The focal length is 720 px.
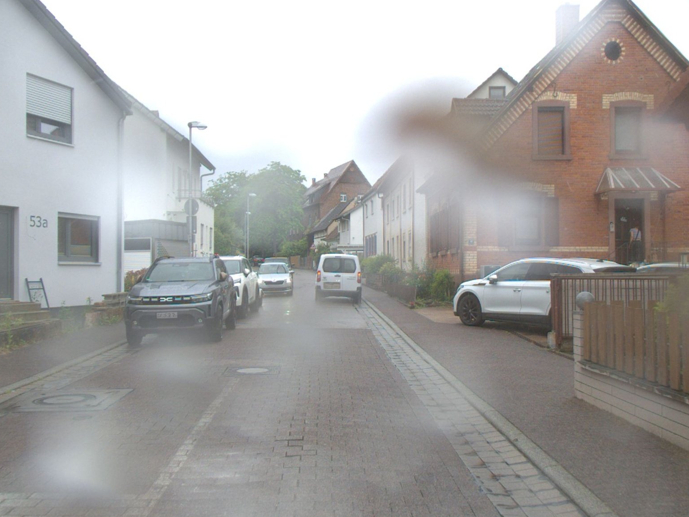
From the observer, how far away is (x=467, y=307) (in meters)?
17.2

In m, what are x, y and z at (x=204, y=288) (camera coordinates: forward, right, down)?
(13.64, -2.66, 0.54)

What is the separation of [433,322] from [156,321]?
7.45 meters

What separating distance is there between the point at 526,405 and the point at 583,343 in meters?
0.91

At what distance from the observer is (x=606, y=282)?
13127 mm

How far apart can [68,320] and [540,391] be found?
40.2ft

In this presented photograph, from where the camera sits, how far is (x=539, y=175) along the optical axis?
24.1 metres

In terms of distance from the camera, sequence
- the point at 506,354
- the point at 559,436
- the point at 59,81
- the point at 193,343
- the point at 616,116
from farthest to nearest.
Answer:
1. the point at 616,116
2. the point at 59,81
3. the point at 193,343
4. the point at 506,354
5. the point at 559,436

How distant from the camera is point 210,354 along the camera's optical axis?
12.7m

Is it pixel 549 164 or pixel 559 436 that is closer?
pixel 559 436

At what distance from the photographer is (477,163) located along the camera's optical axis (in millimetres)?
23919

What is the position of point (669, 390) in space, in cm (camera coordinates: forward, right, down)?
(589, 264, 102)

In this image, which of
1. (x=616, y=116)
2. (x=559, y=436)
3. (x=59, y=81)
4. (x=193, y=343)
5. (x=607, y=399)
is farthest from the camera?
(x=616, y=116)

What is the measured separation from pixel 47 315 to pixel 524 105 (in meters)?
16.1

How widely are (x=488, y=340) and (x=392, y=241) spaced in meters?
34.1

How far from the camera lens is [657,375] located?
6.14m

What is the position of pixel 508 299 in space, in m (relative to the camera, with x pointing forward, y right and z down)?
(16.10, 3.66, 0.88)

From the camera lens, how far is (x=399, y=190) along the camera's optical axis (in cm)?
4441

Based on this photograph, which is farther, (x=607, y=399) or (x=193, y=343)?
(x=193, y=343)

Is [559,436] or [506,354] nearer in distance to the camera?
[559,436]

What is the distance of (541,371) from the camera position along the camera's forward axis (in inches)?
403

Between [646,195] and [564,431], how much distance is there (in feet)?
65.3

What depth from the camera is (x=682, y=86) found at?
844 centimetres
